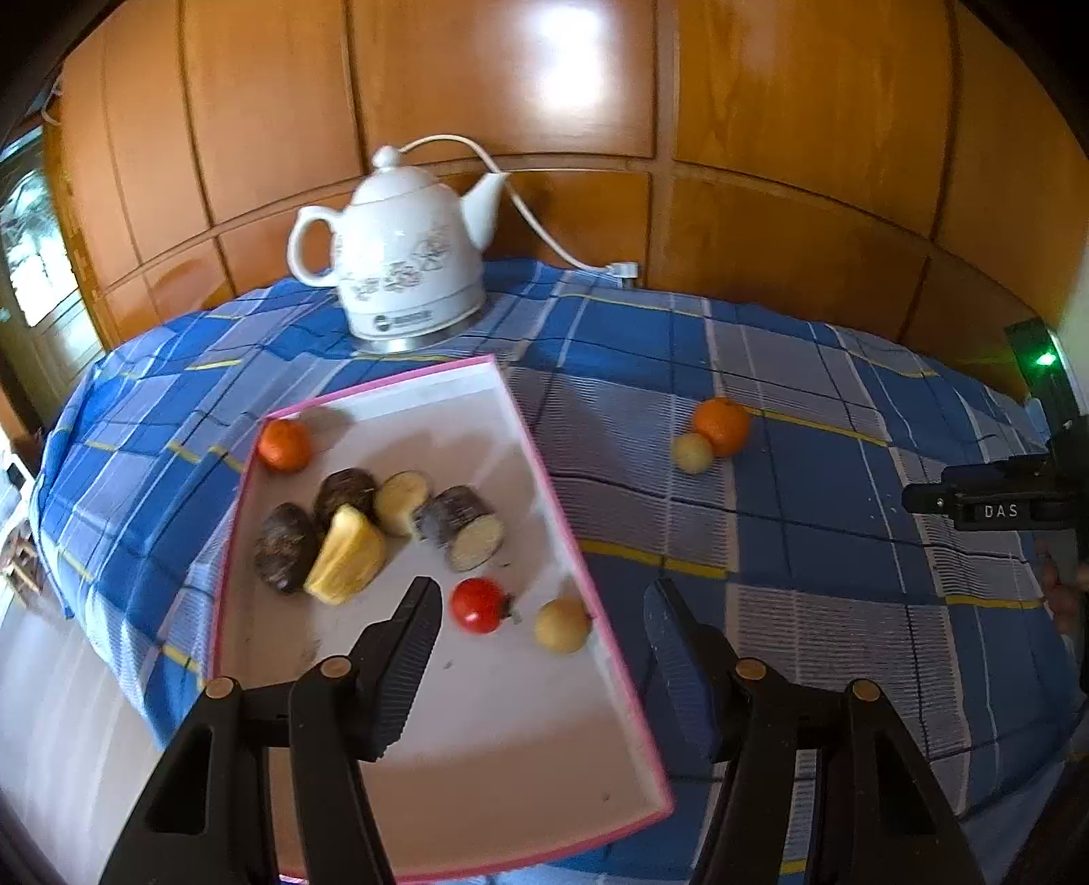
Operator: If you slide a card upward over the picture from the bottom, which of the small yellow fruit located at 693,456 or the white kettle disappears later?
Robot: the white kettle
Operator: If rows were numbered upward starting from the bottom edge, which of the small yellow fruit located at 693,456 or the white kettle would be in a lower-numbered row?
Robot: the small yellow fruit
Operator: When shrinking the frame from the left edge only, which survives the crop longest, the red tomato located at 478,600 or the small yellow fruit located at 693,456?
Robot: the small yellow fruit
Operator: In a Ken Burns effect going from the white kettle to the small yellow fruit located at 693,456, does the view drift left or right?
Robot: right
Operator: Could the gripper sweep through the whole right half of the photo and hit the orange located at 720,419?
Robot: yes
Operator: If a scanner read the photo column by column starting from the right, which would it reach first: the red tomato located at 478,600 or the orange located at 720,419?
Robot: the orange
